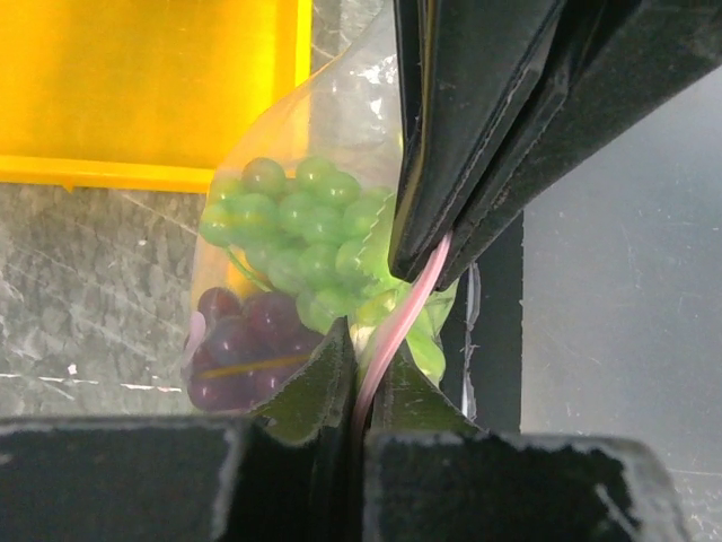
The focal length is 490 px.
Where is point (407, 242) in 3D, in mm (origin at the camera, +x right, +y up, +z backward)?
(10, 6, -100)

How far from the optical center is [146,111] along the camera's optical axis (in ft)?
1.448

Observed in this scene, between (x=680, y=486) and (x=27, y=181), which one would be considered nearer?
(x=27, y=181)

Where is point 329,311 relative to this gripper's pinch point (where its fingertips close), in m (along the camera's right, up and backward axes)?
(-0.014, 0.005, -0.018)

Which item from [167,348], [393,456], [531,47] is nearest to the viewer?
[393,456]

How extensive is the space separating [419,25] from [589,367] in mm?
430

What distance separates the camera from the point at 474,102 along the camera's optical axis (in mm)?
68

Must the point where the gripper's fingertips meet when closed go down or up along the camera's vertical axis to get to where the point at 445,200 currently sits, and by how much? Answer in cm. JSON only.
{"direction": "up", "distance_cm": 3.1}

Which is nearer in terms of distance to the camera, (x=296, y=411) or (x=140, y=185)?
(x=296, y=411)

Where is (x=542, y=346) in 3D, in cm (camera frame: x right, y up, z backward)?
(17.1, -7.1, -44.6)

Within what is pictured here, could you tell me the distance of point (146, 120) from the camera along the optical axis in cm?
44.0

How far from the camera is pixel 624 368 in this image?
1.495 feet

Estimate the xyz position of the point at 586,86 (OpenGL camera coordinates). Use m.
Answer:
(0.030, 0.024, -0.062)

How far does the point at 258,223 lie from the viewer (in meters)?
0.188

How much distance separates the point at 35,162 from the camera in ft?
1.177

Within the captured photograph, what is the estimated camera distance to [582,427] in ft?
1.431

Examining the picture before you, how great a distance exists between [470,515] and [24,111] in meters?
0.512

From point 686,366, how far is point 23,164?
1.976 feet

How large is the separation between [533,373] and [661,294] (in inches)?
6.74

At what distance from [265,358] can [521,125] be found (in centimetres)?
13.9

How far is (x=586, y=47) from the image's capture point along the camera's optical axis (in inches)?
2.37

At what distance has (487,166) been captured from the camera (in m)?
0.081

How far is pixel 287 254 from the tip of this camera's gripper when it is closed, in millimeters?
51

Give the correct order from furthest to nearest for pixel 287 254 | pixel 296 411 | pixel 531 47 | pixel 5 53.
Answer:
pixel 5 53 > pixel 287 254 > pixel 296 411 > pixel 531 47

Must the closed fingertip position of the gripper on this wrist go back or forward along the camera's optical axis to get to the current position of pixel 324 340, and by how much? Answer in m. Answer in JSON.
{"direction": "back", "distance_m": 0.024}

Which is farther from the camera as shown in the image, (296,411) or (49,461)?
(296,411)

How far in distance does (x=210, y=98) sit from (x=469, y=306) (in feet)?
0.995
